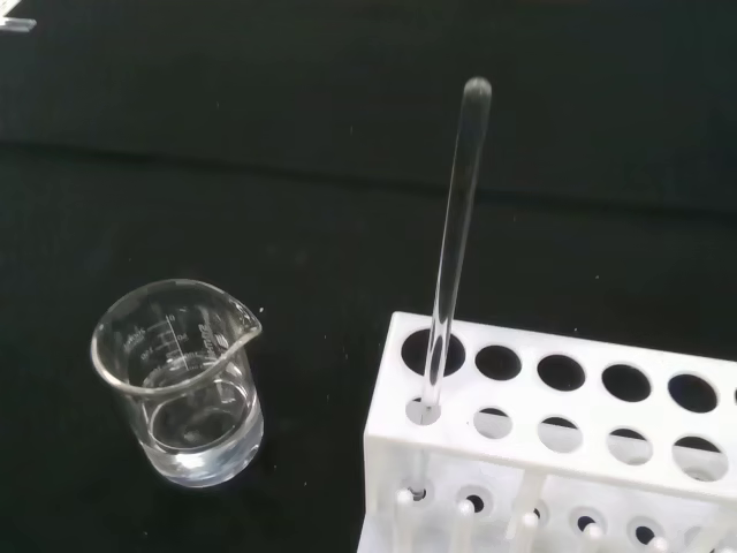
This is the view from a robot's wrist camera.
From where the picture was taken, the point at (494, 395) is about 12.4 inches away.
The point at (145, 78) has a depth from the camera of 25.4 inches.
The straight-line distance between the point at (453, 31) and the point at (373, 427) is 19.8 inches.
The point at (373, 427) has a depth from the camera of 12.0 inches.
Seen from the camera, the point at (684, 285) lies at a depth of 18.7 inches.
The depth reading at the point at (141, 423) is 13.7 inches.
